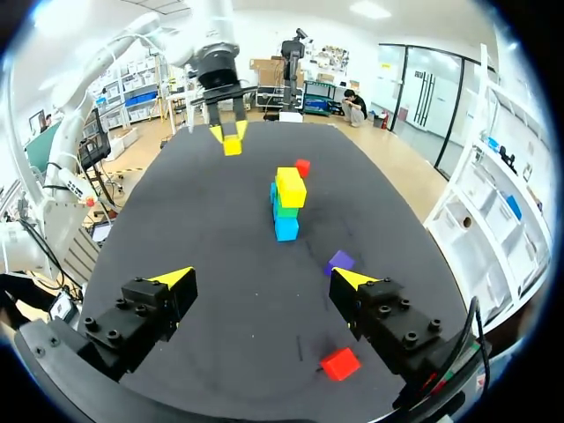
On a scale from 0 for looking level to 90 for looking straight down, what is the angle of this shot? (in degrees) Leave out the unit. 44
